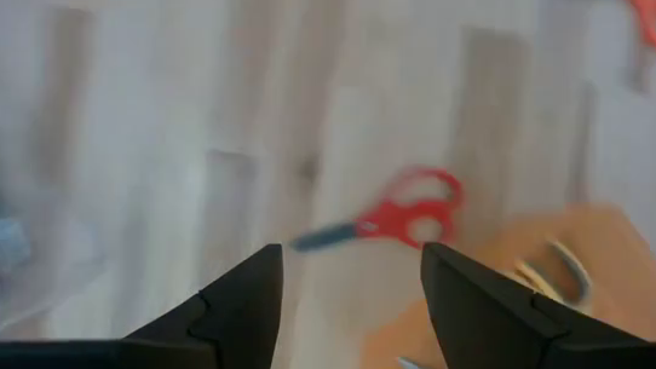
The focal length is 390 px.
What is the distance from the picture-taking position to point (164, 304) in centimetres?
28.5

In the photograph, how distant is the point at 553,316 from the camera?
0.215 feet

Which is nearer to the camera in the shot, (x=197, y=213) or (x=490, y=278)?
(x=490, y=278)

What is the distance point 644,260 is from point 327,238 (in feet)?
0.78

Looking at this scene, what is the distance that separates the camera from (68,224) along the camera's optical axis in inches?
11.13

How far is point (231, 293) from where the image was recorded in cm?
7.3

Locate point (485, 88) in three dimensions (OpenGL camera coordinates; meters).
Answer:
(0.117, 0.071, -0.293)

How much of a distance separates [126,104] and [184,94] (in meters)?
0.04

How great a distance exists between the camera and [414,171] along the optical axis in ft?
0.95

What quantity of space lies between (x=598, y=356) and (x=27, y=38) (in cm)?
37.2

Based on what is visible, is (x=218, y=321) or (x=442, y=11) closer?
(x=218, y=321)

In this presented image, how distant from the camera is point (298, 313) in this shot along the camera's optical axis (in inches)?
11.31

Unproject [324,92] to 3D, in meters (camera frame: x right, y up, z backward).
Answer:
(-0.002, 0.068, -0.290)

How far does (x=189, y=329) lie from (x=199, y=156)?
243 mm

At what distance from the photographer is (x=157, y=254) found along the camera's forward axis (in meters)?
0.28

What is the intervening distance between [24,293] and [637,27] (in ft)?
1.63

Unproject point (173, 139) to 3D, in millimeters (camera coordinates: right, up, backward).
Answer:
(-114, 33, -287)

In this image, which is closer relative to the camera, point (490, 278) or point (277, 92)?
point (490, 278)

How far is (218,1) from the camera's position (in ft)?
0.95

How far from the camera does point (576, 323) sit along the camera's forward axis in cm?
6.3

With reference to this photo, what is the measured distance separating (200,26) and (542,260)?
1.010 ft
